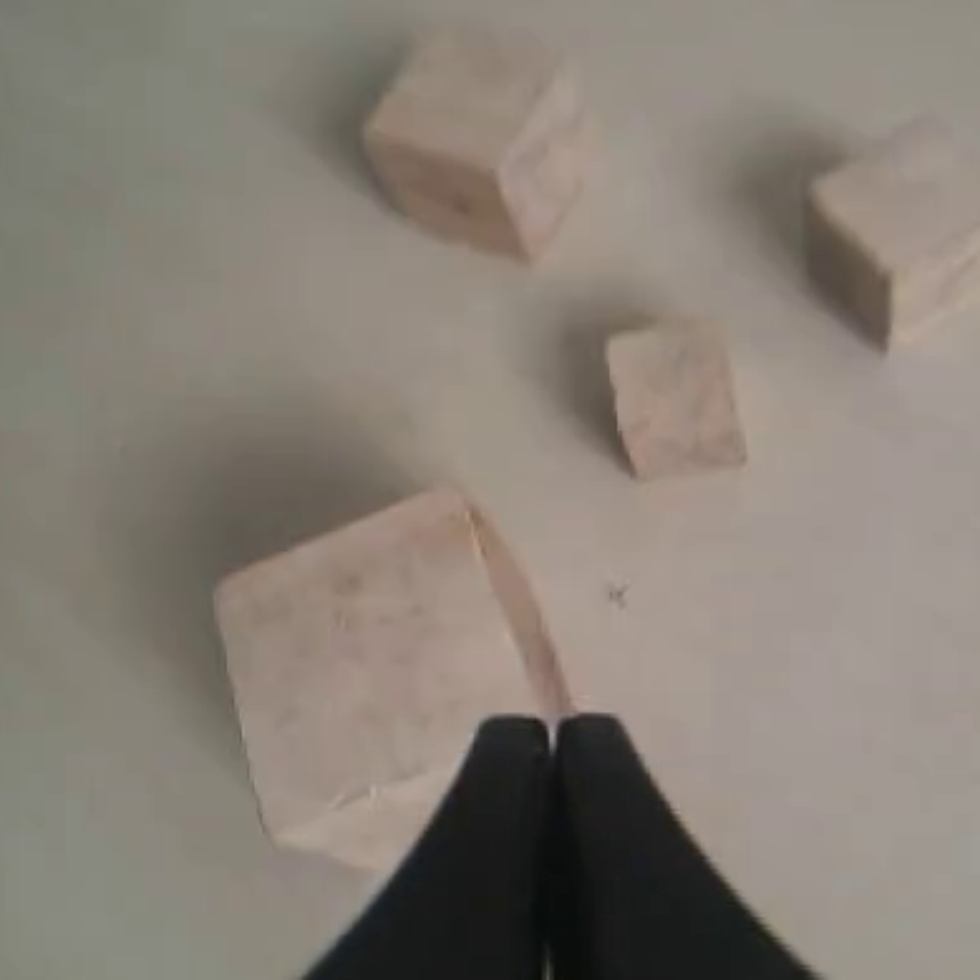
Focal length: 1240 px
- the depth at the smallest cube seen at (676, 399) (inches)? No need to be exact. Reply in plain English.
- The depth of the smallest cube seen at (676, 399) is 16 in.
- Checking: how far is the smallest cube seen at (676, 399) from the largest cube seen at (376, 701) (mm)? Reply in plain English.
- The real-world distance between the smallest cube seen at (676, 399) and the largest cube seen at (376, 701) is approximately 142 mm.
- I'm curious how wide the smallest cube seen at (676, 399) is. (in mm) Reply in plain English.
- A grasp on the smallest cube seen at (676, 399) requires a jaw opening of about 40 mm.
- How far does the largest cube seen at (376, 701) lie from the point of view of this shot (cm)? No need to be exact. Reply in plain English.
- In camera coordinates, the largest cube seen at (376, 701) has a depth of 33 cm.
